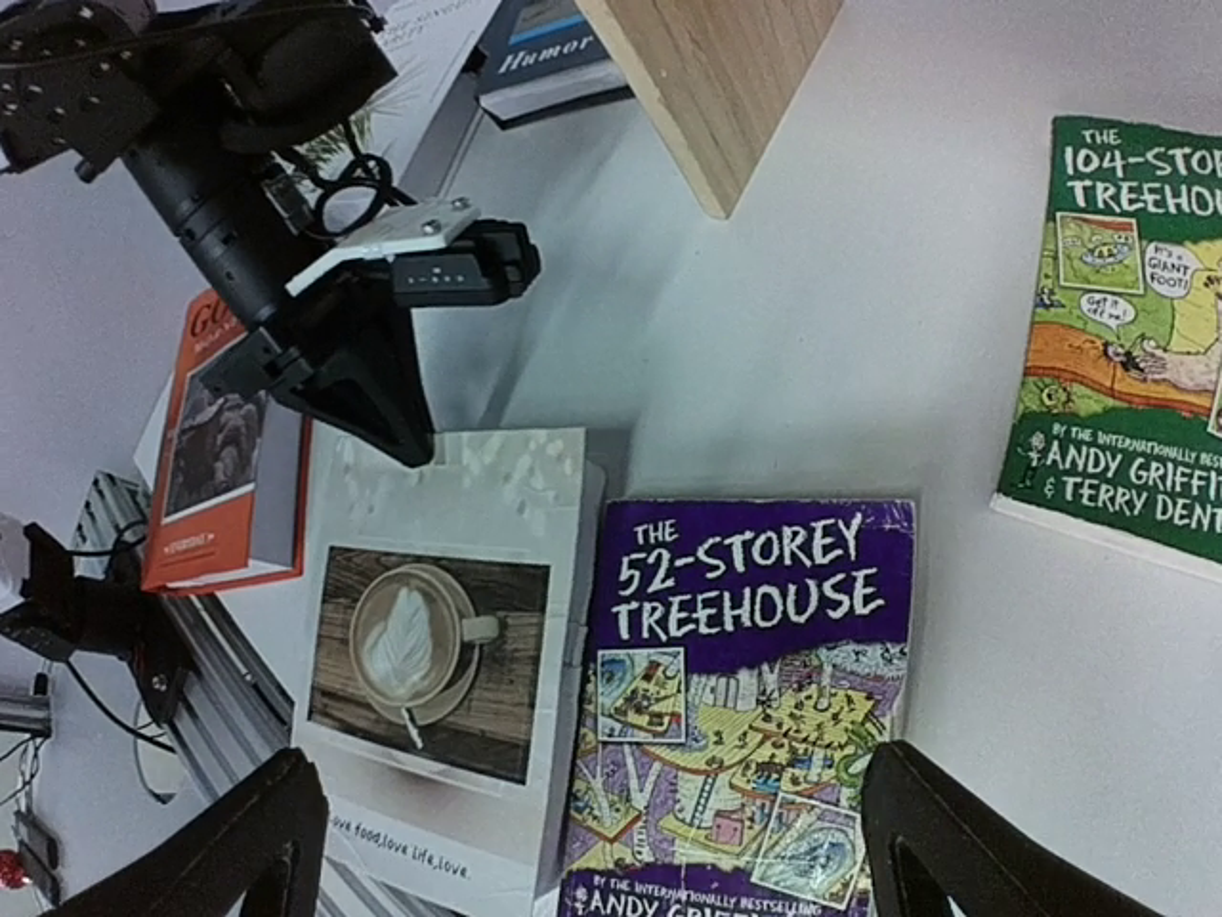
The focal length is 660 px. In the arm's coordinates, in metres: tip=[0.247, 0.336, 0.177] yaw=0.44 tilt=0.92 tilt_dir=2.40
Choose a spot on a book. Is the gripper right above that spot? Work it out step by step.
Book: pixel (430, 652)
Where the gripper would land: (785, 732)
Error right in the picture ~ -0.153 m
Error up in the picture ~ 0.037 m
Picture right, in the arm's axes = (cos(yaw), sin(yaw)) = (cos(0.44), sin(0.44)) = (0.905, 0.426)
Picture up, in the arm's axes = (-sin(yaw), cos(yaw)) = (-0.426, 0.905)
Move = error right * picture right + error up * picture up = -0.153 * (0.905, 0.426) + 0.037 * (-0.426, 0.905) = (-0.154, -0.032) m
Goal = tip + move = (0.247, 0.336) + (-0.154, -0.032) = (0.093, 0.304) m
Distance to move = sqrt((-0.154)**2 + (-0.032)**2) = 0.157 m
Lined up (within 0.02 m)? 0.157 >= 0.02, so no
